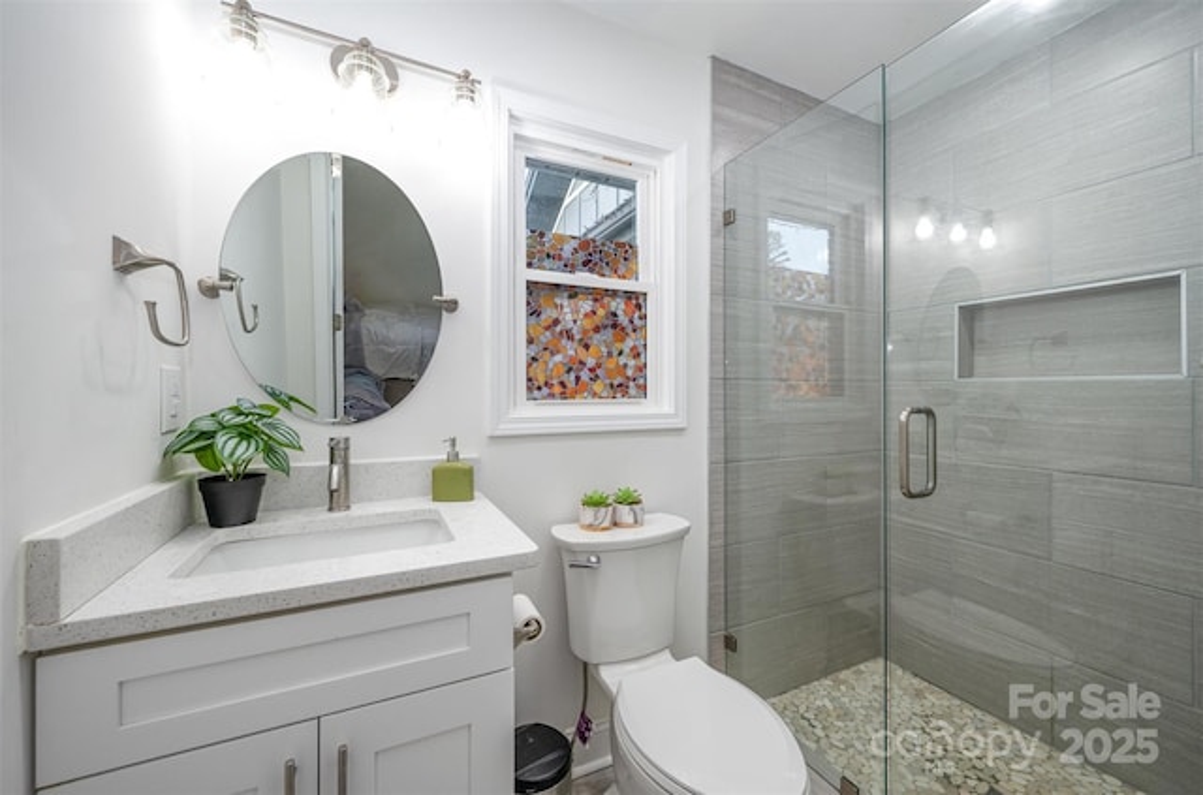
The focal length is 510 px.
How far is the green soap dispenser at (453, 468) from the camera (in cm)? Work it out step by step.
Edges: (452, 436), (452, 502)
Real span ≈ 17.4 cm
Apparent span = 502 − 436 = 66 px
Depth = focal length × real span / apparent span = 510 × 17.4 / 66 = 134.5 cm
